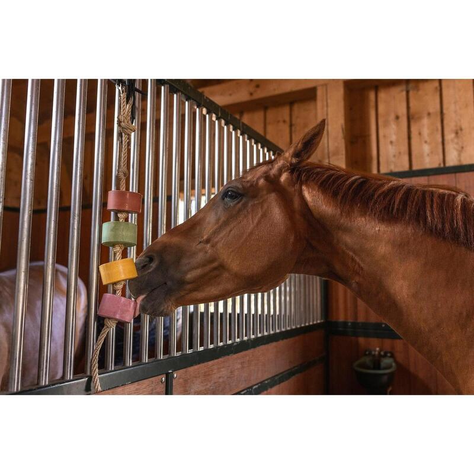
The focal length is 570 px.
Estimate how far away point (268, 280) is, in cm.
179.3
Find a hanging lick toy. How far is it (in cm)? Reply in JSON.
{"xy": [119, 234], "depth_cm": 162.0}
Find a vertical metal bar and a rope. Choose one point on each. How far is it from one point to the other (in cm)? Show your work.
Vertical metal bar: pixel (25, 236), depth ≈ 156.7 cm
Rope: pixel (121, 215), depth ≈ 165.9 cm
Offset in the image plane ≈ 25.4 cm
Depth offset = 165.9 - 156.7 = 9.2 cm
Distance = √(offset in the image plane² + depth offset²) = √(25.4² + 9.2²) = 27.0 cm
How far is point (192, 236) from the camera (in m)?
1.776
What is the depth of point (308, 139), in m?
1.740
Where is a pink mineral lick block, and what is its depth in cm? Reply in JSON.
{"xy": [117, 308], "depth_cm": 162.0}
